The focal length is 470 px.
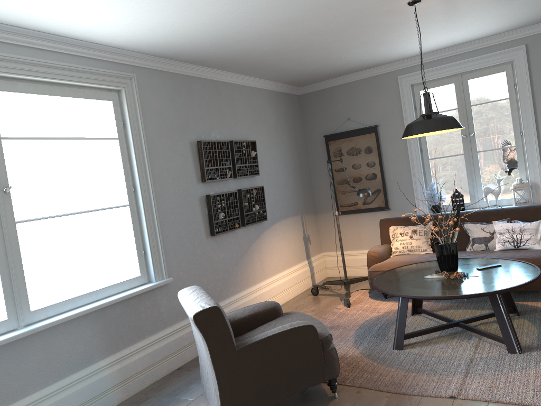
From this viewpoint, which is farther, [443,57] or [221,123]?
[443,57]

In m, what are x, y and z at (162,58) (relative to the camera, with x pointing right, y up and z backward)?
(-0.98, 1.29, -4.27)

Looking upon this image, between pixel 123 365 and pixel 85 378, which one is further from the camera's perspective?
pixel 123 365

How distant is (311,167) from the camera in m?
6.75

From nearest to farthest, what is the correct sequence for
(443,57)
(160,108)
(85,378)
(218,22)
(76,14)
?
(76,14) < (85,378) < (218,22) < (160,108) < (443,57)

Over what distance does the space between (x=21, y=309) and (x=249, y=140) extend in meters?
3.02

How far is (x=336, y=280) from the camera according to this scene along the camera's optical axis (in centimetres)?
563

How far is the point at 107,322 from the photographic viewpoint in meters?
3.55

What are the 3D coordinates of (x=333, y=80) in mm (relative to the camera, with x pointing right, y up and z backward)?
(852, 1631, -6377)

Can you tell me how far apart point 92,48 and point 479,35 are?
4.09 metres

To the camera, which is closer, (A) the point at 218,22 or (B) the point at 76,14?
(B) the point at 76,14

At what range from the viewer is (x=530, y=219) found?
484 centimetres

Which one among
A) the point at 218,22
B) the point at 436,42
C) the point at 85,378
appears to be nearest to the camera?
the point at 85,378

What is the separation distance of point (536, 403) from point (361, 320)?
1.97m

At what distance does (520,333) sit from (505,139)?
2.65m

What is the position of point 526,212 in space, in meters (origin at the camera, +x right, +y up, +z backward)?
(2.67, -0.13, -4.87)

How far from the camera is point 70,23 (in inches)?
125

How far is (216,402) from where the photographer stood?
9.39 ft

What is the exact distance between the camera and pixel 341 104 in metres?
6.42

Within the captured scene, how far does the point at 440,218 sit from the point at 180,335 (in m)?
2.43

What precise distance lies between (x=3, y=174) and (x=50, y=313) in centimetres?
99

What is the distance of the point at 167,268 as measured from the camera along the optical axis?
4.15 m

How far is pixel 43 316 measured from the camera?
3.16 metres
